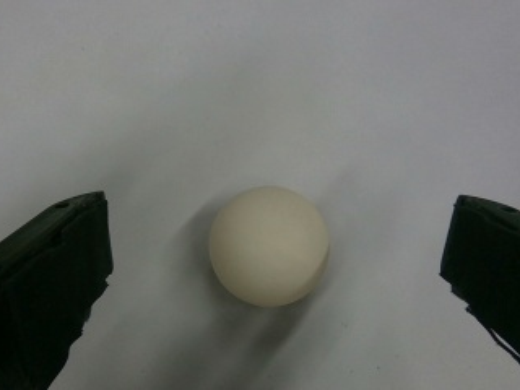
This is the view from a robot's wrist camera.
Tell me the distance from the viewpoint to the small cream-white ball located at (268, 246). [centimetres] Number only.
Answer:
10.3
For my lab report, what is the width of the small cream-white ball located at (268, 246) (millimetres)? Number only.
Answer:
38
